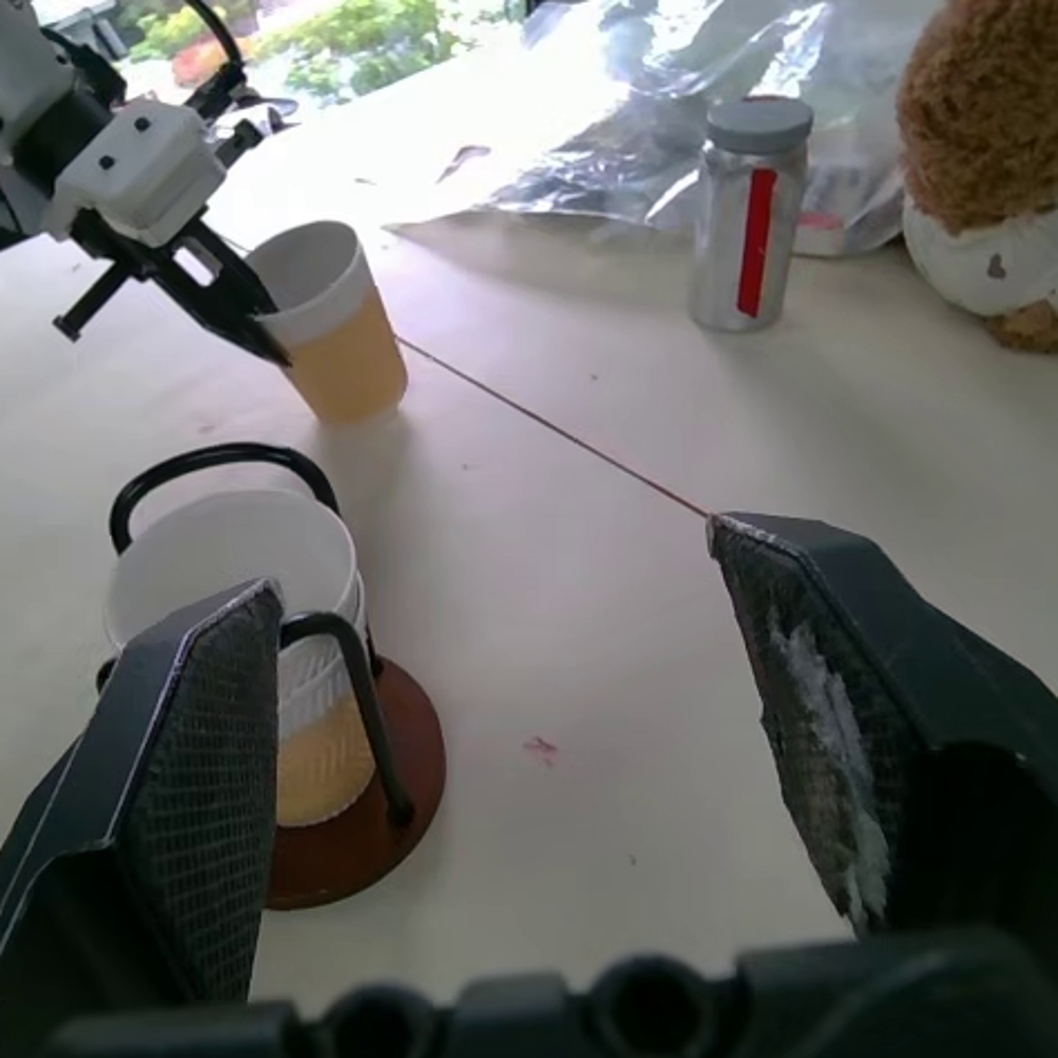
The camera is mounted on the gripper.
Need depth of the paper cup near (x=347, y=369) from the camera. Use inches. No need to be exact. about 17 inches
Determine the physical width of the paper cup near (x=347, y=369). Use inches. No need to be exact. about 2 inches
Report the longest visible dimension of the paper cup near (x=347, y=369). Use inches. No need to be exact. about 4 inches
